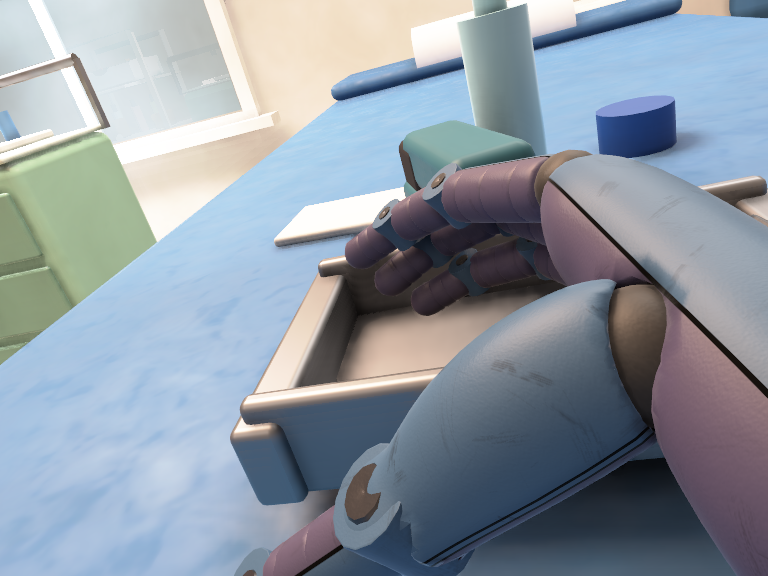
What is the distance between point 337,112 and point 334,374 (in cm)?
129.3

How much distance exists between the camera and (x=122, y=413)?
1.123 feet

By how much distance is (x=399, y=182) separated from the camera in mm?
663

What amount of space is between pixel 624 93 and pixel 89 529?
0.801 metres

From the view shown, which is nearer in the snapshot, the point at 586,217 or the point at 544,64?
the point at 586,217

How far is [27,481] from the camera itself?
30.3 centimetres

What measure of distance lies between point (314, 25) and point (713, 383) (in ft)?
9.464

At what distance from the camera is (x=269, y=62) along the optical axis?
2.745 metres

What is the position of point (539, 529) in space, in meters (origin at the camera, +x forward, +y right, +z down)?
(0.195, 0.054, 0.084)

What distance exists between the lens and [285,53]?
2716 millimetres

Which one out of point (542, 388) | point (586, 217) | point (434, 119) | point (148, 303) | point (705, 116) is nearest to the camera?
point (542, 388)

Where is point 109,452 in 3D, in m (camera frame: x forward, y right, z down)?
(0.308, -0.151, 0.090)

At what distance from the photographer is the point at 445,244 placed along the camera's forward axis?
214mm

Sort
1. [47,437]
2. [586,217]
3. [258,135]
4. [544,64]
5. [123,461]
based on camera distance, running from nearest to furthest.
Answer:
[586,217]
[123,461]
[47,437]
[544,64]
[258,135]

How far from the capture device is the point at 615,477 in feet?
0.679

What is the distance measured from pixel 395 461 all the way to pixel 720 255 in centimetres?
6.2

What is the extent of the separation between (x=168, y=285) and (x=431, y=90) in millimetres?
999

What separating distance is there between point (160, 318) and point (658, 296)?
44.7 centimetres

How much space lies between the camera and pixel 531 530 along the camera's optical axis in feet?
0.643

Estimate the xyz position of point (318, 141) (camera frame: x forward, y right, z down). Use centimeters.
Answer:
(110.0, -12.8, -28.7)

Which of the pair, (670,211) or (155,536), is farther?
(155,536)

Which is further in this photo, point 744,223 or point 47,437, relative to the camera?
point 47,437

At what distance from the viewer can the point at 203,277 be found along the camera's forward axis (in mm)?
535
